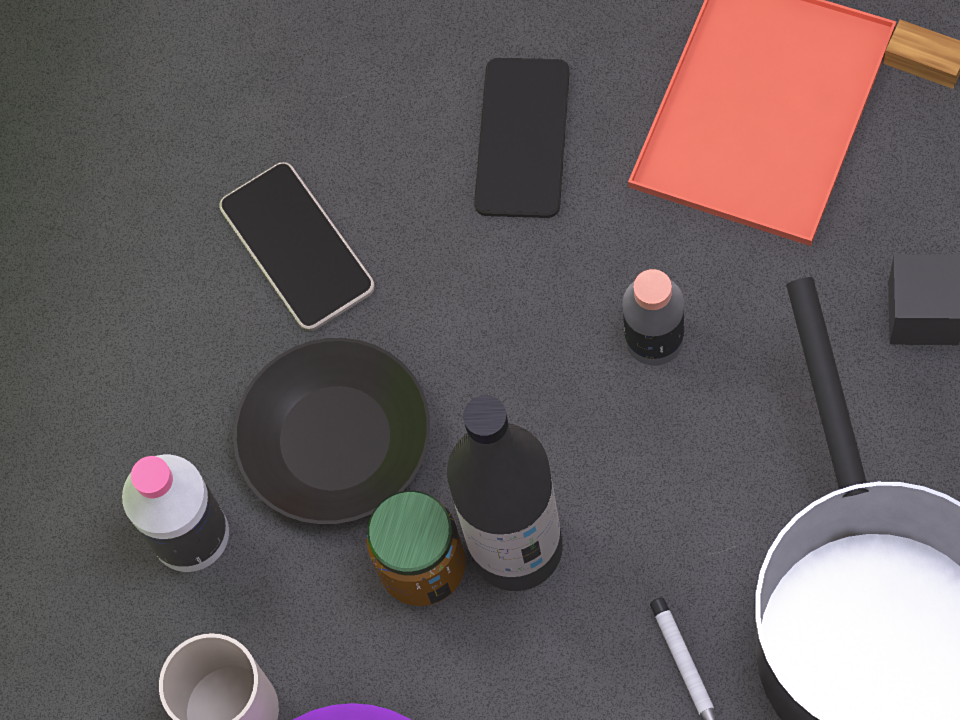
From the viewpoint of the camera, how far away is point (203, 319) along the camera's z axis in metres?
1.94

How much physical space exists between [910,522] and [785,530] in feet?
0.42

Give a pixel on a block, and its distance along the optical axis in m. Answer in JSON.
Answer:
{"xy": [924, 299], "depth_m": 1.825}

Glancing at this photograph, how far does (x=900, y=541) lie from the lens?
5.920 feet

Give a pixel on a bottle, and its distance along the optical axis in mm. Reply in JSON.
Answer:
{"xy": [653, 318], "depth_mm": 1808}

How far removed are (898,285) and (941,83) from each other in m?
0.23

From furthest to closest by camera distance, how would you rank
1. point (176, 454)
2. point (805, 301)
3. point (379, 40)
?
point (379, 40)
point (176, 454)
point (805, 301)

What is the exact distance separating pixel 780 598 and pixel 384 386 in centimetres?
37.3

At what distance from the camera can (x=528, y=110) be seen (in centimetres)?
197.7

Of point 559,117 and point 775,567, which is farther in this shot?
point 559,117

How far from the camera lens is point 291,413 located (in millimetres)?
1892

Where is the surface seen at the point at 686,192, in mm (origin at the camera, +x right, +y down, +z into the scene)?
(178, -144, 1939)

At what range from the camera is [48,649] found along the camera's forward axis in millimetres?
1837

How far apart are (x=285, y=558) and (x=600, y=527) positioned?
0.852ft

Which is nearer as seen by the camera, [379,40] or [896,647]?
[896,647]

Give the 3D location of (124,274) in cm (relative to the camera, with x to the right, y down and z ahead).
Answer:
(-30.9, -7.4, 196.0)

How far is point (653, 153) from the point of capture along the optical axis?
6.417 ft

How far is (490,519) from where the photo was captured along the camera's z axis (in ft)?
5.42

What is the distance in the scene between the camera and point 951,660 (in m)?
1.76
